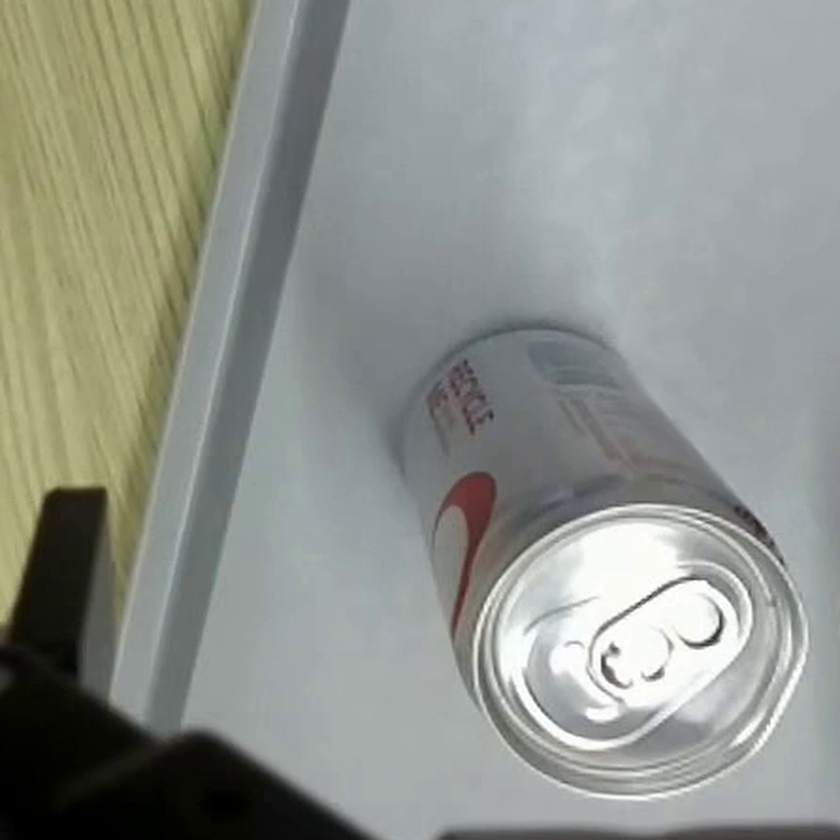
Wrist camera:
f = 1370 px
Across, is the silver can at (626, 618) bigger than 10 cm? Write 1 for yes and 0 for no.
0
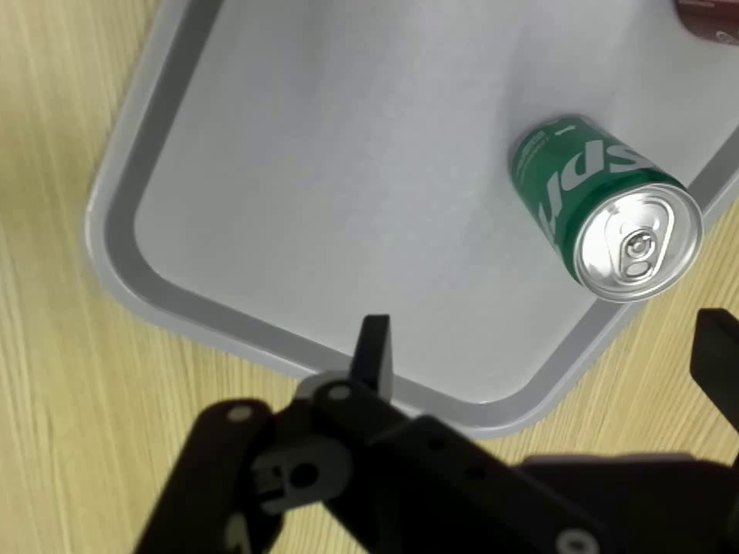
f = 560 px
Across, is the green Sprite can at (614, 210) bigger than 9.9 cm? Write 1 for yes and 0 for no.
0
